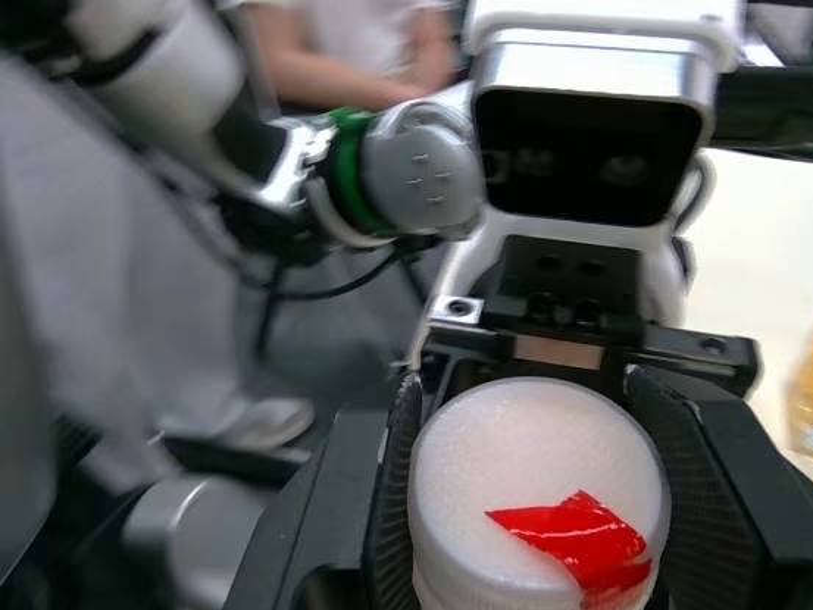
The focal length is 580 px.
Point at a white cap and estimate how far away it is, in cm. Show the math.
Pixel: (521, 441)
Endpoints: (410, 526), (666, 526)
Apparent size = 666 − 410 = 256 px
Actual size ≈ 3.3 cm
Distance = focal length × actual size ÷ apparent size = 580 × 3.3 ÷ 256 = 7.5 cm
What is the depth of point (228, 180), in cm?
28.4
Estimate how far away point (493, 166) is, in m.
0.113
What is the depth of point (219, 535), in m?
0.410
